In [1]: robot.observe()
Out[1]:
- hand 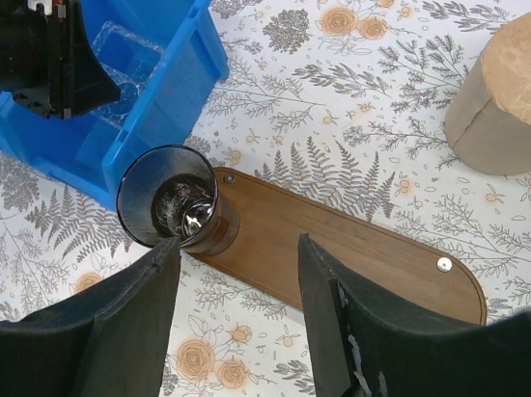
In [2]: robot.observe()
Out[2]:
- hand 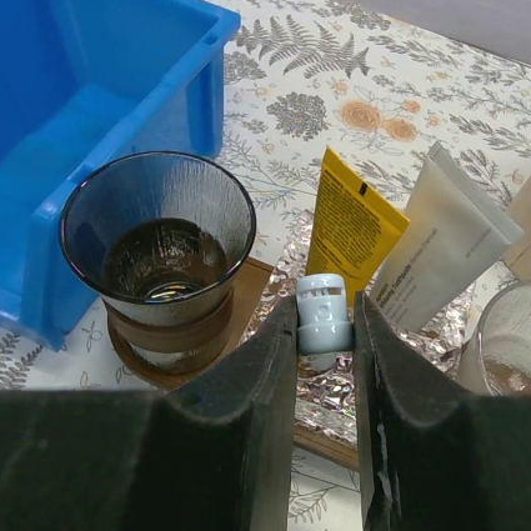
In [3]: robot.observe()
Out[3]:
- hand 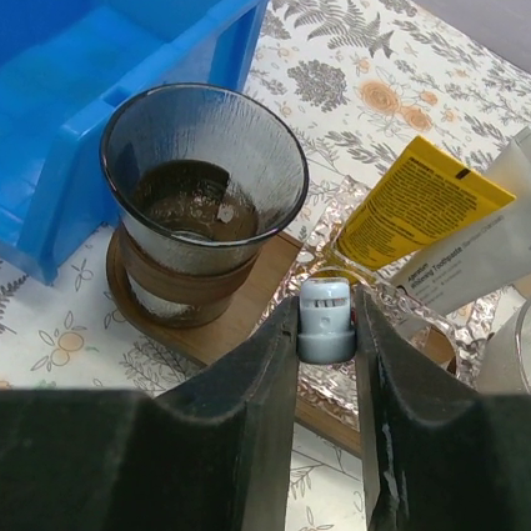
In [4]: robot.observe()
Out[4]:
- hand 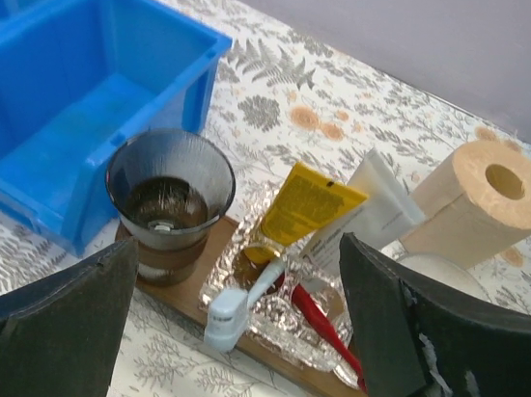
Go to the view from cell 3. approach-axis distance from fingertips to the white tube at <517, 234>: 47 mm
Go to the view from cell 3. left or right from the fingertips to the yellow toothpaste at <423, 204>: right
